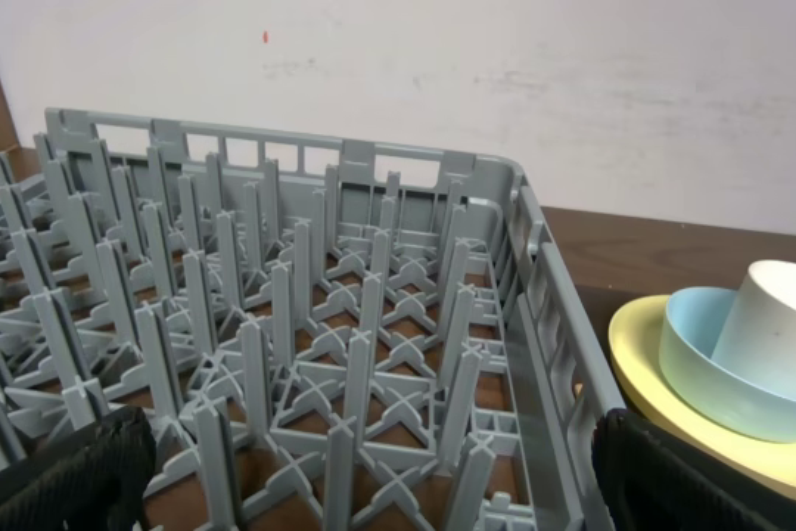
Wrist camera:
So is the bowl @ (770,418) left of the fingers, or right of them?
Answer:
Right
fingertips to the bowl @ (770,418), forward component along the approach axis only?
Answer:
14cm
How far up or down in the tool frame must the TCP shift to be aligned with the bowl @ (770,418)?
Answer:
Down 13cm
